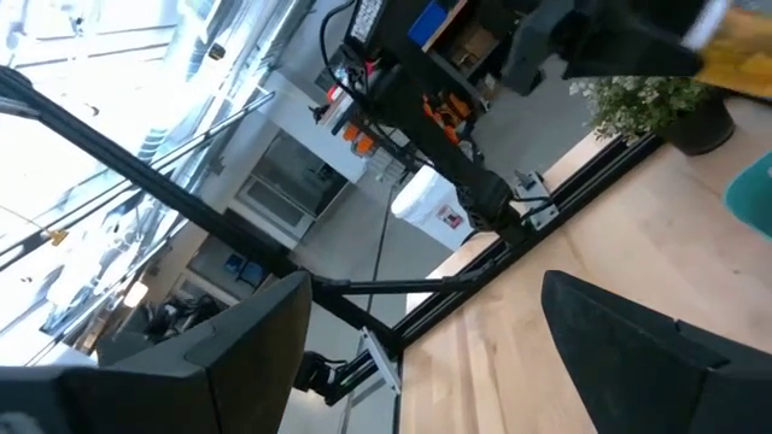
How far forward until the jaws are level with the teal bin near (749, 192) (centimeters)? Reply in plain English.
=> In the pointing direction, the distance still to close between the jaws and the teal bin near (749, 192) is 26.4 cm.
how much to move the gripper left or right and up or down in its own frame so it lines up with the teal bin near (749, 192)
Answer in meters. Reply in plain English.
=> Aligning the claw with the teal bin near (749, 192) in the end effector's frame takes 0.340 m right and 0.051 m down.
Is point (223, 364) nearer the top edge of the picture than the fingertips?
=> No.
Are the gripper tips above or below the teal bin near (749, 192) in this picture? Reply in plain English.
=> The gripper tips appear below the teal bin near (749, 192) in the picture.
